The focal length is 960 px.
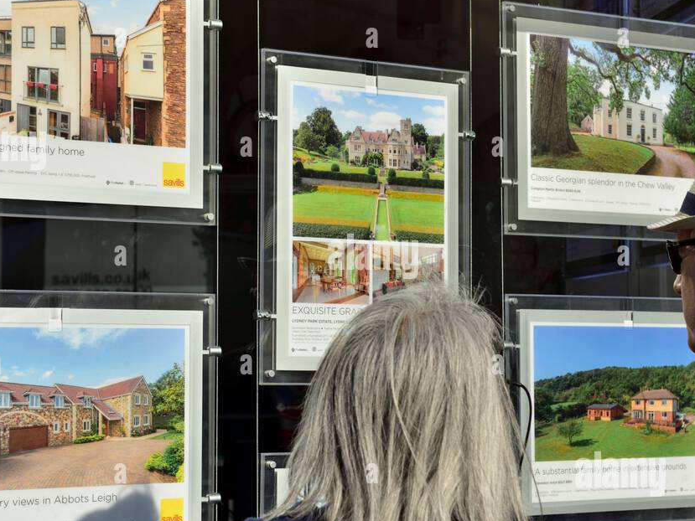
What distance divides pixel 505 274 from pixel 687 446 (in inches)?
31.1

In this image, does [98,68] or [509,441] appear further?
[98,68]

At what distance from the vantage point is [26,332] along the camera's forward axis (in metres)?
2.20

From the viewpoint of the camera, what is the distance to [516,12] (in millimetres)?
2676

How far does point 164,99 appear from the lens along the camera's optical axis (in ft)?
7.73

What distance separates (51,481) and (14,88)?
90 cm

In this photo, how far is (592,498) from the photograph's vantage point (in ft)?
8.70

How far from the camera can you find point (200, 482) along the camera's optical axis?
2.31 m

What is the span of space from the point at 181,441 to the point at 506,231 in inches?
40.8

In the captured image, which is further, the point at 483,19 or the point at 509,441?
the point at 483,19

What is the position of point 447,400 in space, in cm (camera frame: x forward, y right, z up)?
(169, 18, -25)

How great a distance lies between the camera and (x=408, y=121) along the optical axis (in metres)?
2.55

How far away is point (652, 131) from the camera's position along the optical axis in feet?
9.32

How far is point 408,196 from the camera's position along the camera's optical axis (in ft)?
8.33

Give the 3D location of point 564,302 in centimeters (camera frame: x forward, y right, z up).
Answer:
(269, 62, -12)

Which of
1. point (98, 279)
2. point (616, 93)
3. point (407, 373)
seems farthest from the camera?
point (616, 93)

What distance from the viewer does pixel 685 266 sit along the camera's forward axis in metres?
2.42

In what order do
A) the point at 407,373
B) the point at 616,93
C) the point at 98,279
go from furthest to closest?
1. the point at 616,93
2. the point at 98,279
3. the point at 407,373

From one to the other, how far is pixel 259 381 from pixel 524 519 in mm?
866

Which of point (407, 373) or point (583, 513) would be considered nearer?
point (407, 373)

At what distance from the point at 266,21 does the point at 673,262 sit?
4.01ft

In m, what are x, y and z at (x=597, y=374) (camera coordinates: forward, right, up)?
(2.72, 0.72, -0.33)

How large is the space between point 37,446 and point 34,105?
0.78m
